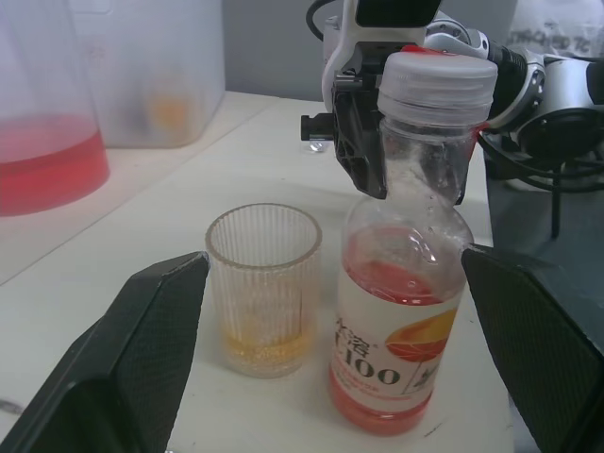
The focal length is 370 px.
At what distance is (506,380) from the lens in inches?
3.11

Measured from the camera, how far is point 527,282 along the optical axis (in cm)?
7.2

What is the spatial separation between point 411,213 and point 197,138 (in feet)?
1.62

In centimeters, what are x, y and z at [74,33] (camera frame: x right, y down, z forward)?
(-24.5, -20.4, 39.2)

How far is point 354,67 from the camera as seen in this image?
19.3 cm

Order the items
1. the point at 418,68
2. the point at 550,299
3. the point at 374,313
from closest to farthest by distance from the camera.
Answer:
1. the point at 550,299
2. the point at 418,68
3. the point at 374,313

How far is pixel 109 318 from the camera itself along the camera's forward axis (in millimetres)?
65

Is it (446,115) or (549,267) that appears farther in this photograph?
(446,115)

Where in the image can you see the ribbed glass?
(262,288)

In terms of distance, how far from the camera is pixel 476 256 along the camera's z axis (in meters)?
0.09

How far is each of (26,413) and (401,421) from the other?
19.8 cm

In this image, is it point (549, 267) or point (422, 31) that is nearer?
point (549, 267)

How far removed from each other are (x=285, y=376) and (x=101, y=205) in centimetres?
31.6

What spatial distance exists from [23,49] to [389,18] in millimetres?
350

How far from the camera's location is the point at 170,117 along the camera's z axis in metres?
0.53

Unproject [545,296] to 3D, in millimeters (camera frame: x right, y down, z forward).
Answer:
(44, 13, 67)

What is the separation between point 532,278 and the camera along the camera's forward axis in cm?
7.2

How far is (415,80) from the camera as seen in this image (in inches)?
4.87
